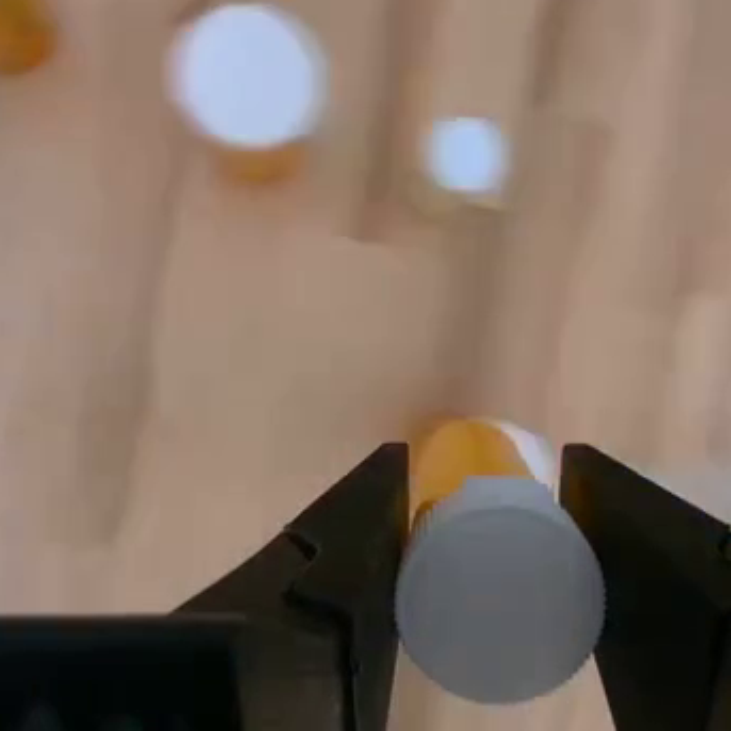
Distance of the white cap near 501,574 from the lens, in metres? That's 0.086 metres.
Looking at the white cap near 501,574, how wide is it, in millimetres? Looks like 27 millimetres.
